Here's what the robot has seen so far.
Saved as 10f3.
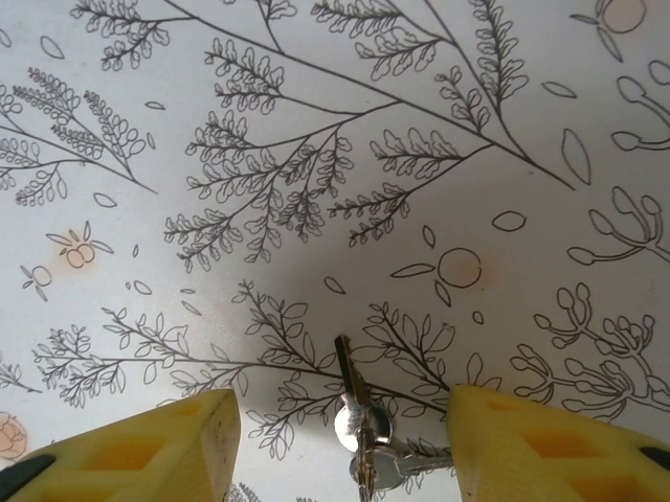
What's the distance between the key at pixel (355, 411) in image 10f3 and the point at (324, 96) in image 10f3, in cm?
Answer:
~7.3cm
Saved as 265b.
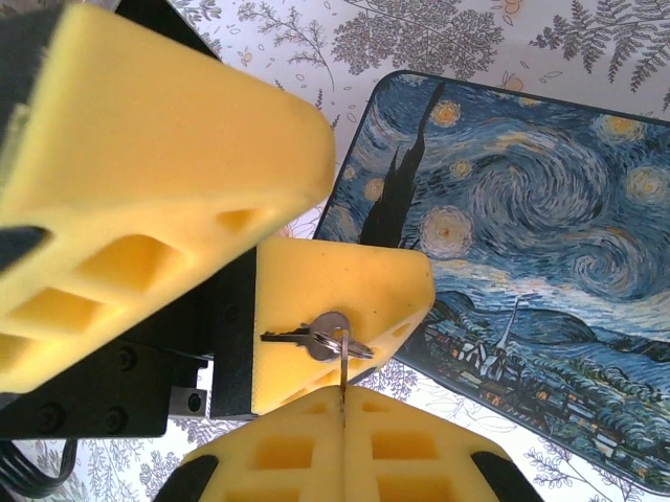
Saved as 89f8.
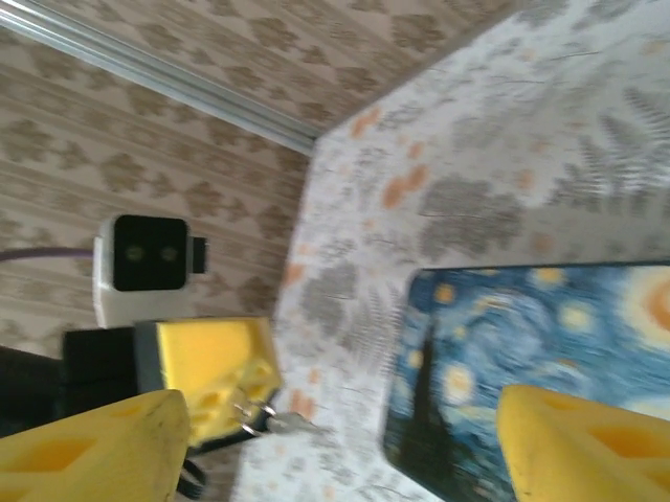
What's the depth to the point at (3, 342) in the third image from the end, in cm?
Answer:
~11.7cm
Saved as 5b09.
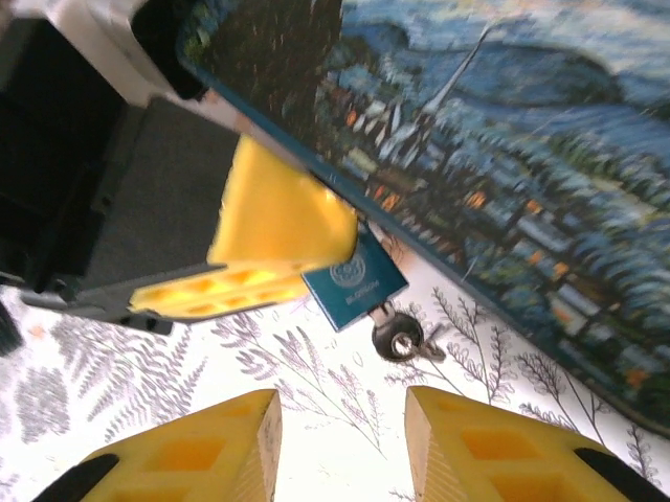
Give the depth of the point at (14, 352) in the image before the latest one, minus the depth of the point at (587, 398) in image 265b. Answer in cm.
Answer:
8.6cm
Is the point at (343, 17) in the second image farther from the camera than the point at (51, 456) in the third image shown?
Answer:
Yes
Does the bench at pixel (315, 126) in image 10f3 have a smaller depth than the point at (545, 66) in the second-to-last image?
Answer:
Yes
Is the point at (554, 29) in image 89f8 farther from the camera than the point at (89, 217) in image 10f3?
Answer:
Yes
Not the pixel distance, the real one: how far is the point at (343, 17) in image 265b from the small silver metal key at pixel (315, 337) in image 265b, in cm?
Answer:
~28.0cm
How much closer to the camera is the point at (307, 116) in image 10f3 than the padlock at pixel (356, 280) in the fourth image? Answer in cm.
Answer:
3.0cm
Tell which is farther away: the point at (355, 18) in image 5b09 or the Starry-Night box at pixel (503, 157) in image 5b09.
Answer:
The point at (355, 18) in image 5b09
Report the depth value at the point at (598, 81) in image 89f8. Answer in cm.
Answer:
~28.8cm
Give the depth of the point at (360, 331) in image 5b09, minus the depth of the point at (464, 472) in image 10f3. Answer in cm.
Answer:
8.9cm
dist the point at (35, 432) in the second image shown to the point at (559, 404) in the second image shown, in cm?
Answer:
~16.5cm
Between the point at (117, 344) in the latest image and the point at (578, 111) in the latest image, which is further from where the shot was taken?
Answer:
The point at (117, 344) in the latest image
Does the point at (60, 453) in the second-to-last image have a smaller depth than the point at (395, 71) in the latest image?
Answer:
Yes
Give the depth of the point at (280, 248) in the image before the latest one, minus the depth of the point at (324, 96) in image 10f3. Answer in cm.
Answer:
71.1cm
